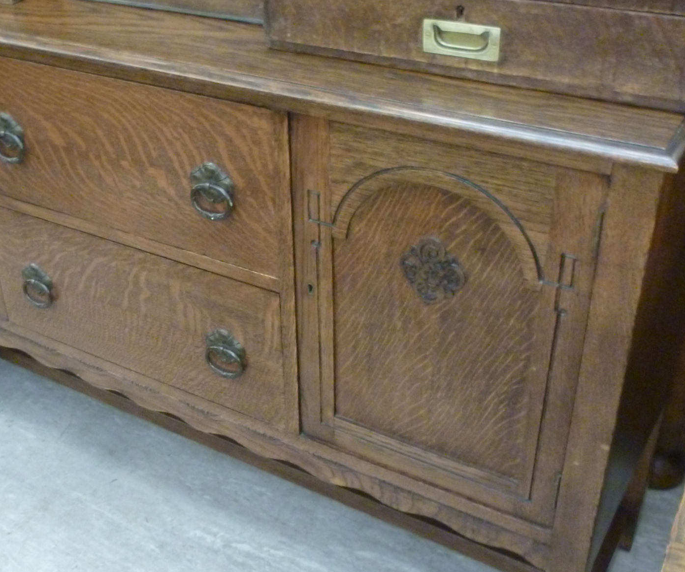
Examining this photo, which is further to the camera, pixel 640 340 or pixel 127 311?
pixel 127 311

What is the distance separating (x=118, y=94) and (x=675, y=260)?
0.76m

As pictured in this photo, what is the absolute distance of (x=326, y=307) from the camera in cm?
129

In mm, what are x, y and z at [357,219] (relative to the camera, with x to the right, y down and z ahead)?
(17, -82, 1195)

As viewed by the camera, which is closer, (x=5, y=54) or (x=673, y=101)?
(x=673, y=101)

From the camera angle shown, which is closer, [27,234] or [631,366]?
[631,366]

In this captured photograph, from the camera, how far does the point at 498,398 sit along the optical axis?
123 cm

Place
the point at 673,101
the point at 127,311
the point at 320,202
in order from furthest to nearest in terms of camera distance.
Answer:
the point at 127,311 > the point at 320,202 > the point at 673,101

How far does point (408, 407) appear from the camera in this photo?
131cm

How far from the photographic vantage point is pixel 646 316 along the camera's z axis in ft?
3.79

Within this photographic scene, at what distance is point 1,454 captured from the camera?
1.96 metres

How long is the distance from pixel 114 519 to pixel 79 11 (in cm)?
96

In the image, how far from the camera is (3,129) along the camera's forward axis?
142 centimetres

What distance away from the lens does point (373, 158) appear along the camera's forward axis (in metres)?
1.14

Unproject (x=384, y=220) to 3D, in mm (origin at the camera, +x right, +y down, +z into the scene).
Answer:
(50, -79, 1179)

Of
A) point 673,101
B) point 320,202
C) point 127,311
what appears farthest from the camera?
point 127,311

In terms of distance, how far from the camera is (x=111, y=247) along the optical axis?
4.77 feet

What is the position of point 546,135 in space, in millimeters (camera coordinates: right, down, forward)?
(206, -152, 1005)

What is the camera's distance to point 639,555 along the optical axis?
1775mm

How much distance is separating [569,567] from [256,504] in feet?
2.41

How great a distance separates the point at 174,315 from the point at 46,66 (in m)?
0.41

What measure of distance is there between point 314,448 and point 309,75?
0.57 m

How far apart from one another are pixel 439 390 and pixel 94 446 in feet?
3.24
